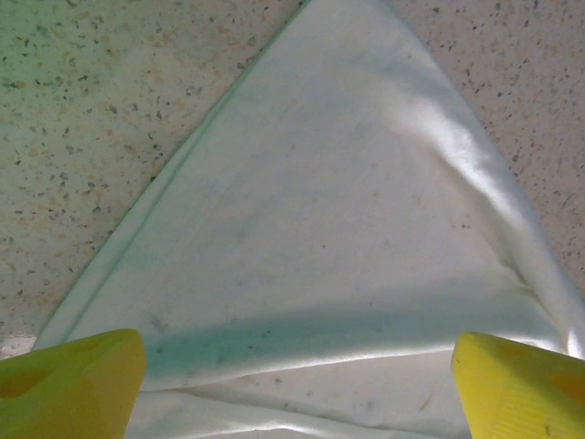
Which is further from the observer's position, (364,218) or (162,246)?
(364,218)

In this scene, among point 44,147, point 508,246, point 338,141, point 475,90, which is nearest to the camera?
point 44,147

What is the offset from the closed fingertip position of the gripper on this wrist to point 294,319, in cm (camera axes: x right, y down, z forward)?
(0.0, 1.6, 8.6)

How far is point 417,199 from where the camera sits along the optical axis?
19.0 cm

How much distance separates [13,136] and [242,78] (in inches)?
3.55

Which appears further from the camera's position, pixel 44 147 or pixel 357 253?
pixel 357 253

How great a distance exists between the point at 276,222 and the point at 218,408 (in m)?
0.096

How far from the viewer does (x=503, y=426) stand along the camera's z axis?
0.237 ft

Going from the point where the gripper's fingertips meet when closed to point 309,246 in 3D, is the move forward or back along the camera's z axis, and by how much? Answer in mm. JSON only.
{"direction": "forward", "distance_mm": 82}

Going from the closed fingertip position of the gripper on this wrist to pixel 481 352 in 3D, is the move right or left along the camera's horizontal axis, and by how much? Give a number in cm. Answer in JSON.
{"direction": "right", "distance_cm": 4.2}

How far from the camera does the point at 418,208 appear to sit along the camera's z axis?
0.191 m

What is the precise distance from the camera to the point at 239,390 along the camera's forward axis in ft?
0.576

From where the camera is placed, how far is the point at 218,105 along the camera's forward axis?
5.95 inches

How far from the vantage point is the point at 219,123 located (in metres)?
0.152

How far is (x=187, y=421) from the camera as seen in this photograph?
170 mm

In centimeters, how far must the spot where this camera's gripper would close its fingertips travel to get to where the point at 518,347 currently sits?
5.2

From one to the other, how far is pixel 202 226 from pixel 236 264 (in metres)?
0.024

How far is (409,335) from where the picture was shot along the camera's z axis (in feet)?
0.666

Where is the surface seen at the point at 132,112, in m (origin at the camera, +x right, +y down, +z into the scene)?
(-0.064, -0.042, 0.141)

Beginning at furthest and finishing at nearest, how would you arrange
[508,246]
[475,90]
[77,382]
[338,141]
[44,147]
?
1. [508,246]
2. [475,90]
3. [338,141]
4. [44,147]
5. [77,382]

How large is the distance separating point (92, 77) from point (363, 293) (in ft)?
0.516

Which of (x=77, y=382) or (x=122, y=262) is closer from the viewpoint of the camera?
(x=77, y=382)

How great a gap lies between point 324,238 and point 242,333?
0.061m

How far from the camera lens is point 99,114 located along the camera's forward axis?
0.138 m

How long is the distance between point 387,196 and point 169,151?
0.108 meters

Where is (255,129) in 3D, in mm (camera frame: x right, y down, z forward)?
(-16, -40, 157)

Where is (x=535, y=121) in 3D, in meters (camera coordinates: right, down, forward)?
(0.143, -0.058, 0.208)
